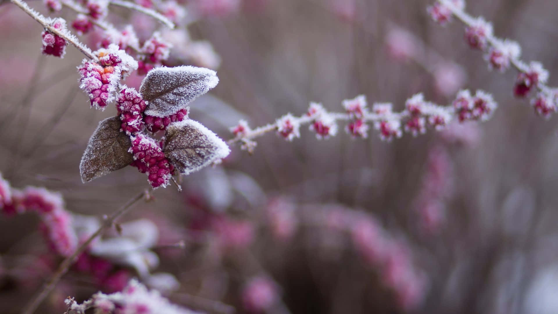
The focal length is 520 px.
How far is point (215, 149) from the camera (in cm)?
14.0
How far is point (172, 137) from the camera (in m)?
0.145
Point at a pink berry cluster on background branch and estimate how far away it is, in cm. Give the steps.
Pixel: (376, 114)
Endpoints: (234, 132), (495, 105)
Apparent span = √((495 - 234)² + (132 - 105)²) = 262 px
Actual span ≈ 9.0 cm
Depth = focal length · actual span / apparent span = 520 · 9.0 / 262 = 17.9 cm
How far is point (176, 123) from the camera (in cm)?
14.7
